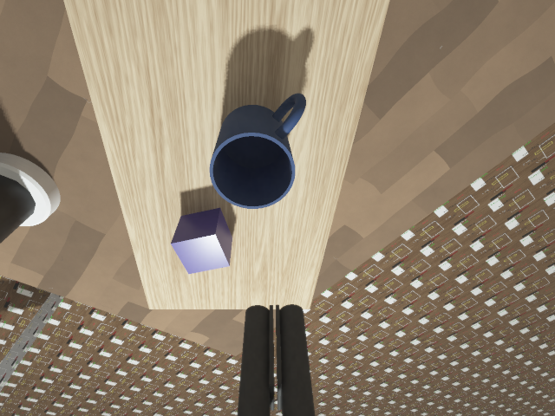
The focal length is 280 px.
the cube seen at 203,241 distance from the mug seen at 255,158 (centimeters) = 12
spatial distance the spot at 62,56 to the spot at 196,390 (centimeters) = 235
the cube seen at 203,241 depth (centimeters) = 33
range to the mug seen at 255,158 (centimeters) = 33
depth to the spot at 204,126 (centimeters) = 31
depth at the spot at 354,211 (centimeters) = 39
